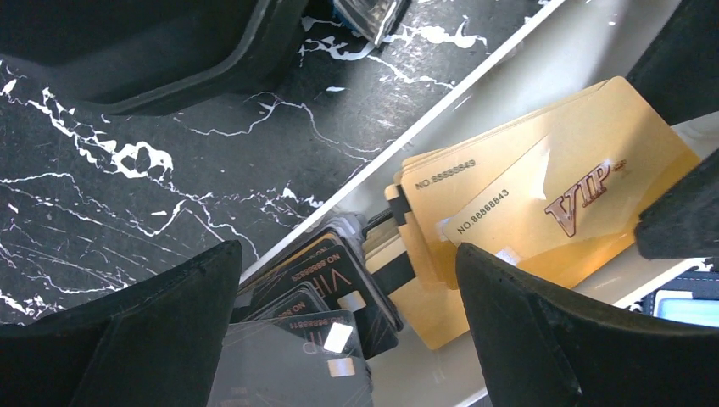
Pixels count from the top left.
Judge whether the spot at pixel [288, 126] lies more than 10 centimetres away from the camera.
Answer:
yes
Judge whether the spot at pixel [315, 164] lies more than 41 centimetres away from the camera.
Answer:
no
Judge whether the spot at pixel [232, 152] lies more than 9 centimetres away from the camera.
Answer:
yes
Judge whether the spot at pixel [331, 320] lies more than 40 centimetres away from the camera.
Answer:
no
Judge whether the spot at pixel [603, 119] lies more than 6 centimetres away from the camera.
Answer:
yes
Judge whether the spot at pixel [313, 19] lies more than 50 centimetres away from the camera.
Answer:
no
